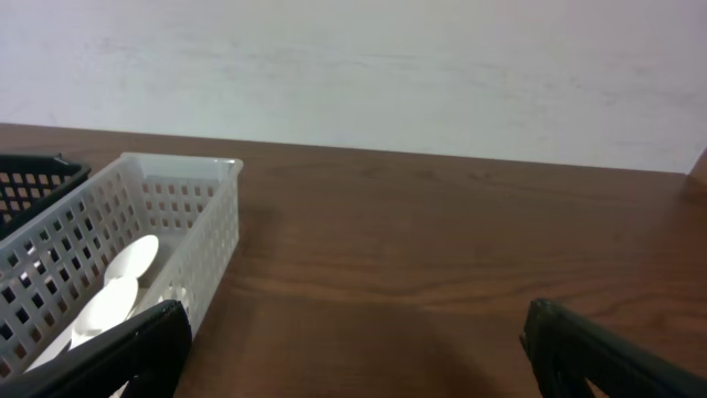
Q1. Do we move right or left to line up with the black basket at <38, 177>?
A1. left

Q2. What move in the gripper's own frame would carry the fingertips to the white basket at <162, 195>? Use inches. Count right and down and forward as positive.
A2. -7.5, 3.0, 10.0

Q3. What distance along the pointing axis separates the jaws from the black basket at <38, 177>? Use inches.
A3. 9.5

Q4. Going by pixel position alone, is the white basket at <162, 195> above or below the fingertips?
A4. above

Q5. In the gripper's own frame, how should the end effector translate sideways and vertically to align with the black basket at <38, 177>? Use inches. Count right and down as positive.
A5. -11.8, 2.0

